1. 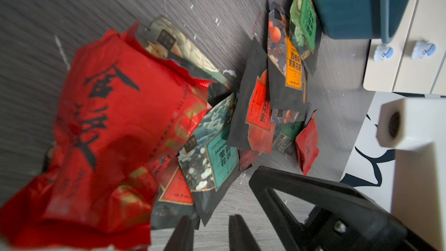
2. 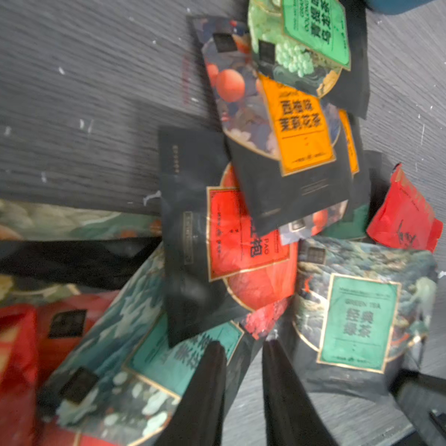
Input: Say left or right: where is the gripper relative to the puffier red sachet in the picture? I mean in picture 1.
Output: right
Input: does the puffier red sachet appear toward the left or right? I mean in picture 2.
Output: right
